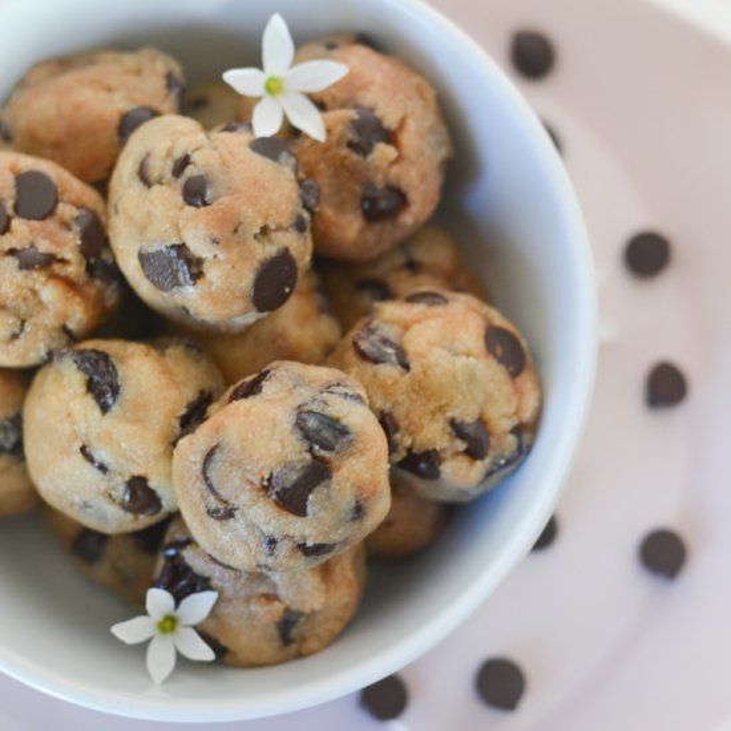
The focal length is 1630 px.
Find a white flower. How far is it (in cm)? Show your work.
Location: (285, 84)
Opposite edges: (267, 23), (319, 141)
Size in pixels = √((319 − 267)² + (141 − 23)²) = 129 px
Actual size ≈ 2.1 cm
Depth = focal length × actual size ÷ size in pixels = 1630 × 2.1 ÷ 129 = 26.5 cm
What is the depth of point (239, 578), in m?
0.264
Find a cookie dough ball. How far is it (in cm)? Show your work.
Location: (372, 154)
Opposite edges: (370, 258), (375, 51)
Size in pixels = √((375 − 370)² + (258 − 51)²) = 207 px
Actual size ≈ 3.5 cm
Depth = focal length × actual size ÷ size in pixels = 1630 × 3.5 ÷ 207 = 27.6 cm
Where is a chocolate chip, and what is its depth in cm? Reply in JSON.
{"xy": [170, 266], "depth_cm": 24.9}
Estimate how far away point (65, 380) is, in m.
0.255
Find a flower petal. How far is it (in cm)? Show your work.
Location: (314, 76)
Opposite edges: (285, 83), (348, 69)
Size in pixels = √((348 − 285)² + (83 − 69)²) = 65 px
Actual size ≈ 1.1 cm
Depth = focal length × actual size ÷ size in pixels = 1630 × 1.1 ÷ 65 = 27.6 cm
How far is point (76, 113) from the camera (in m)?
0.271
